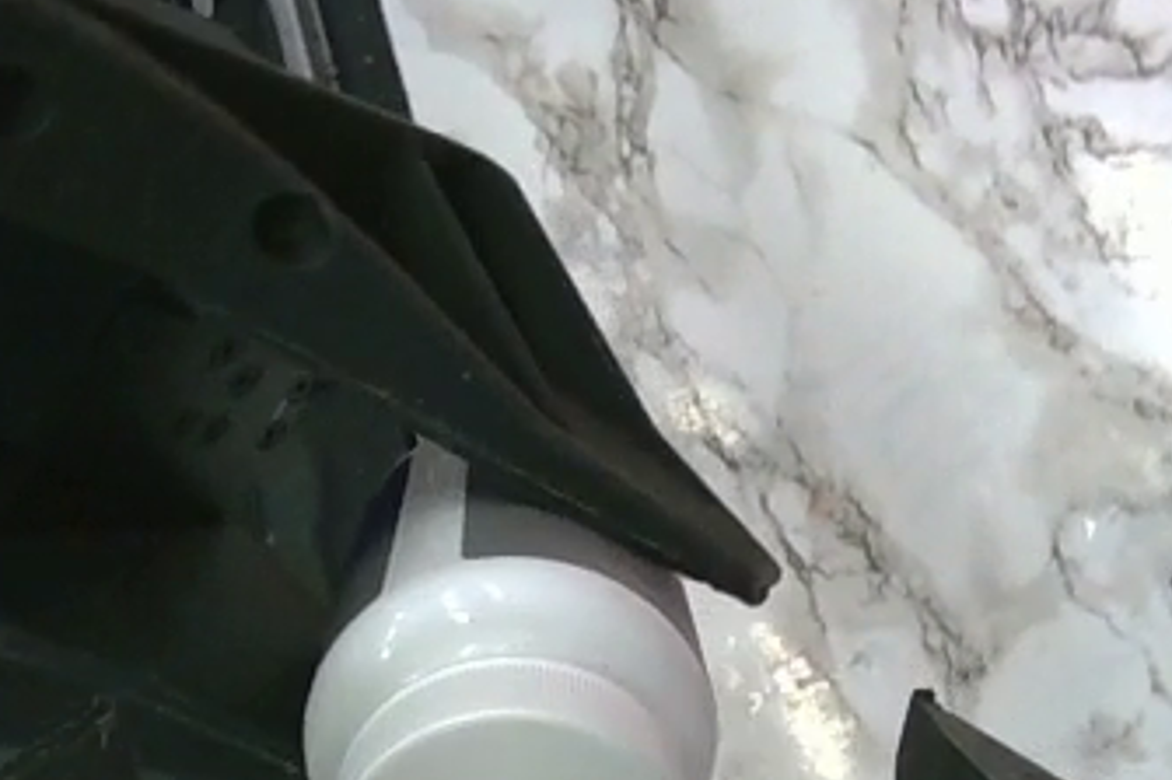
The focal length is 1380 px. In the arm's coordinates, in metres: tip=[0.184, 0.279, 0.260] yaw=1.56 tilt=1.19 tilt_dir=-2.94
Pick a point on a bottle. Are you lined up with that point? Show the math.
Bottle: pixel (512, 711)
Going straight down, the gripper lands at: (516, 741)
Gap right in the picture ≈ 0.007 m
Gap up in the picture ≈ 0.001 m
Picture right, in the arm's axes = (cos(yaw), sin(yaw)) = (cos(1.56), sin(1.56)) = (0.011, 1.000)
Picture up, in the arm's axes = (-sin(yaw), cos(yaw)) = (-1.000, 0.011)
Move = gap right × picture right + gap up × picture up = 0.007 × (0.011, 1.000) + 0.001 × (-1.000, 0.011) = (-0.001, 0.007) m
Goal = tip + move = (0.184, 0.279) + (-0.001, 0.007) = (0.183, 0.286) m
Distance to move = √((-0.001)² + 0.007²) = 0.007 m
Lined up (within 0.02 m)? 0.007 < 0.02, so yes
